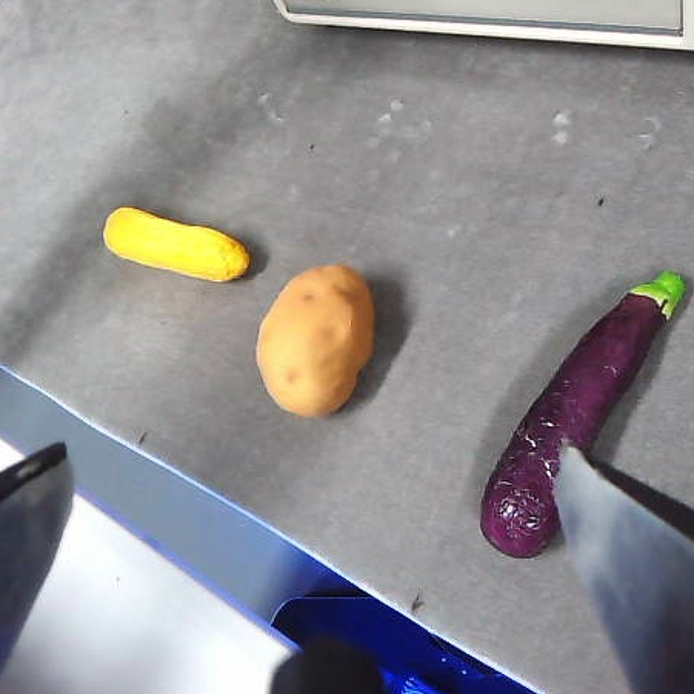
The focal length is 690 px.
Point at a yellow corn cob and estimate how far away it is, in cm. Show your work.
Pixel: (177, 243)
Opposite edges: (170, 270), (182, 224)
Apparent size = sqrt((182 - 170)**2 + (270 - 224)**2) = 48 px
Real size ~ 3.5 cm
Depth = focal length * real size / apparent size = 690 * 3.5 / 48 = 50.3 cm
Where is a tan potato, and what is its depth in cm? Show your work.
Pixel: (314, 340)
Opposite edges: (282, 407), (351, 268)
Apparent size = sqrt((351 - 282)**2 + (407 - 268)**2) = 155 px
Real size ~ 9.1 cm
Depth = focal length * real size / apparent size = 690 * 9.1 / 155 = 40.5 cm
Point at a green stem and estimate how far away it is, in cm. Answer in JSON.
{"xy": [663, 288], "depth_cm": 34.9}
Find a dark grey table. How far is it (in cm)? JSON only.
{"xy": [120, 97], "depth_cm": 65.3}
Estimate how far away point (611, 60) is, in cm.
43.8
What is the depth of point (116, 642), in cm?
42.5
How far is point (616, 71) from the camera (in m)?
0.434
